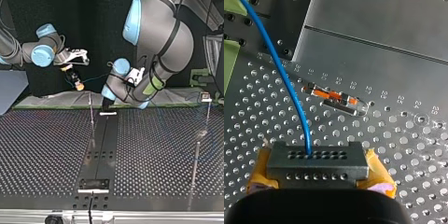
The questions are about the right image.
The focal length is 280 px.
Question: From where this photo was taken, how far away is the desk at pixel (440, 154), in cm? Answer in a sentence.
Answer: From the viewpoint of this photo, the desk at pixel (440, 154) is 33.2 centimeters away.

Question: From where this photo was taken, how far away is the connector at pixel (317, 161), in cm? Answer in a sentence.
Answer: From the viewpoint of this photo, the connector at pixel (317, 161) is 12.3 centimeters away.

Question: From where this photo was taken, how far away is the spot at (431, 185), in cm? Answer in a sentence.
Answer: From the viewpoint of this photo, the spot at (431, 185) is 33.4 centimeters away.

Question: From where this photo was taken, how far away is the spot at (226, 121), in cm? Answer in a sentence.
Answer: From the viewpoint of this photo, the spot at (226, 121) is 39.5 centimeters away.

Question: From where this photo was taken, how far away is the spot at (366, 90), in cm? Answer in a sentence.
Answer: From the viewpoint of this photo, the spot at (366, 90) is 35.4 centimeters away.

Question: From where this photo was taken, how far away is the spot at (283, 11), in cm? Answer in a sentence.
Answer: From the viewpoint of this photo, the spot at (283, 11) is 37.9 centimeters away.

